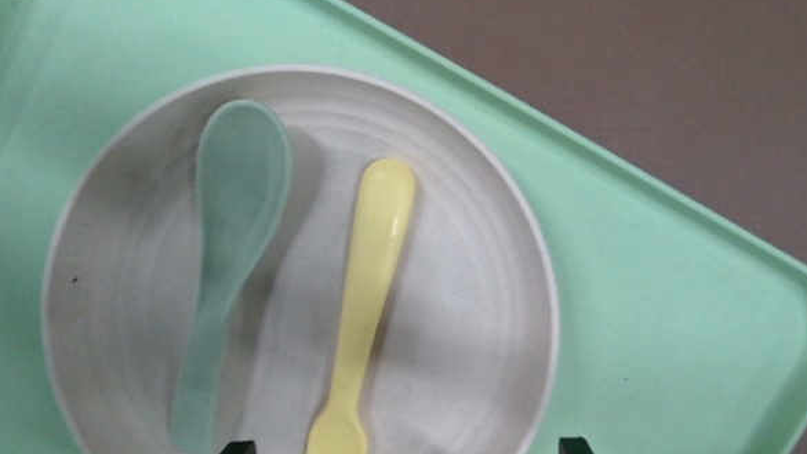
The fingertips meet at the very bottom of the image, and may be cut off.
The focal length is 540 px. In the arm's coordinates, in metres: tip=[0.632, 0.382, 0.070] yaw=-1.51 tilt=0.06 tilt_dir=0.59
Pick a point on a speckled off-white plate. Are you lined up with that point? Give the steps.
Speckled off-white plate: pixel (458, 384)
Spot straight below the gripper: (423, 388)
Offset right in the image ≈ 0.015 m
Offset up in the image ≈ 0.002 m
Image right, in the arm's axes = (cos(yaw), sin(yaw)) = (cos(-1.51), sin(-1.51)) = (0.061, -0.998)
Image up, in the arm's axes = (-sin(yaw), cos(yaw)) = (0.998, 0.061)
Move = offset right * image right + offset up * image up = 0.015 * (0.061, -0.998) + 0.002 * (0.998, 0.061) = (0.003, -0.015) m
New position = tip + move = (0.632, 0.382) + (0.003, -0.015) = (0.635, 0.367) m
Length of the move = sqrt(0.003^2 + (-0.015)^2) = 0.015 m
Lined up (within 0.02 m)? 0.015 < 0.02, so yes
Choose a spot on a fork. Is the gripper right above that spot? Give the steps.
Fork: pixel (338, 442)
Spot straight below the gripper: (423, 388)
Offset right in the image ≈ -0.036 m
Offset up in the image ≈ -0.021 m
Image right, in the arm's axes = (cos(yaw), sin(yaw)) = (cos(-1.51), sin(-1.51)) = (0.061, -0.998)
Image up, in the arm's axes = (-sin(yaw), cos(yaw)) = (0.998, 0.061)
Move = offset right * image right + offset up * image up = -0.036 * (0.061, -0.998) + (-0.021) * (0.998, 0.061) = (-0.023, 0.035) m
New position = tip + move = (0.632, 0.382) + (-0.023, 0.035) = (0.609, 0.417) m
Length of the move = sqrt((-0.023)^2 + 0.035^2) = 0.042 m
Lined up (within 0.02 m)? 0.042 >= 0.02, so no
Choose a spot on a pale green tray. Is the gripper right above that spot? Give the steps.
Pale green tray: pixel (704, 340)
Spot straight below the gripper: (423, 388)
Offset right in the image ≈ 0.119 m
Offset up in the image ≈ 0.020 m
Image right, in the arm's axes = (cos(yaw), sin(yaw)) = (cos(-1.51), sin(-1.51)) = (0.061, -0.998)
Image up, in the arm's axes = (-sin(yaw), cos(yaw)) = (0.998, 0.061)
Move = offset right * image right + offset up * image up = 0.119 * (0.061, -0.998) + 0.020 * (0.998, 0.061) = (0.027, -0.118) m
New position = tip + move = (0.632, 0.382) + (0.027, -0.118) = (0.659, 0.264) m
Length of the move = sqrt(0.027^2 + (-0.118)^2) = 0.121 m
Lined up (within 0.02 m)? 0.121 >= 0.02, so no
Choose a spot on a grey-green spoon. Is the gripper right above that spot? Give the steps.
Grey-green spoon: pixel (243, 156)
Spot straight below the gripper: (423, 388)
Offset right in the image ≈ -0.066 m
Offset up in the image ≈ 0.098 m
Image right, in the arm's axes = (cos(yaw), sin(yaw)) = (cos(-1.51), sin(-1.51)) = (0.061, -0.998)
Image up, in the arm's axes = (-sin(yaw), cos(yaw)) = (0.998, 0.061)
Move = offset right * image right + offset up * image up = -0.066 * (0.061, -0.998) + 0.098 * (0.998, 0.061) = (0.094, 0.072) m
New position = tip + move = (0.632, 0.382) + (0.094, 0.072) = (0.726, 0.454) m
Length of the move = sqrt(0.094^2 + 0.072^2) = 0.118 m
Lined up (within 0.02 m)? 0.118 >= 0.02, so no
